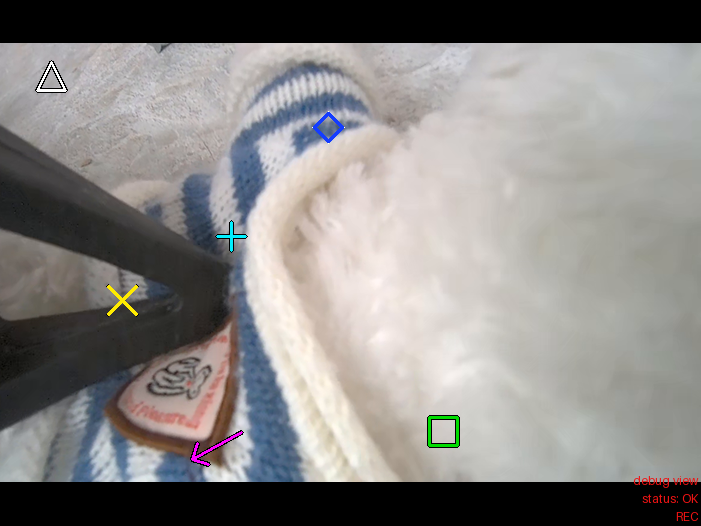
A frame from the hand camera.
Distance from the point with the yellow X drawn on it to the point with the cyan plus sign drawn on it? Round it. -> approx. 3 cm
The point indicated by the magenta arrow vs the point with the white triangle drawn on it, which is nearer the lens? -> the point indicated by the magenta arrow
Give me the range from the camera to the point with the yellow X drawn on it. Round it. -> approx. 10 cm
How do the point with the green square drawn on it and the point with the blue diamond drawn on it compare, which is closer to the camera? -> the point with the green square drawn on it
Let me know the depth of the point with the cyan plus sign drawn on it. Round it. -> approx. 10 cm
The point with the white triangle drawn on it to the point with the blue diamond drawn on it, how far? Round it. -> approx. 33 cm
